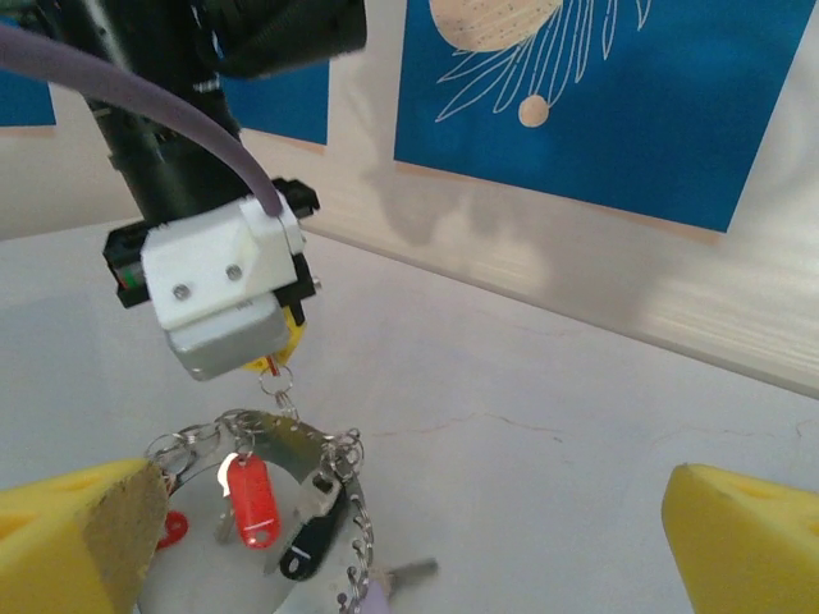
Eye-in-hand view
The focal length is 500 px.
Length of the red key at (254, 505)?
Roughly 1.9 in
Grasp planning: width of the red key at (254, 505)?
Roughly 0.8 in
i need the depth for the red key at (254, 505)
Roughly 10.2 in
